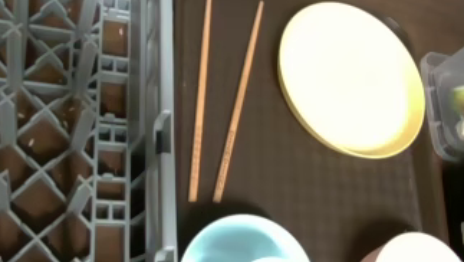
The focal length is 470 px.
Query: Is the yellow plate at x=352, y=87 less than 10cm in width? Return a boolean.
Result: False
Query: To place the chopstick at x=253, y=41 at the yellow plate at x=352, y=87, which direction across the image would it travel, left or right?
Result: right
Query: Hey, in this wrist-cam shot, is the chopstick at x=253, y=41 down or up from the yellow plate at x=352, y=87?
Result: up
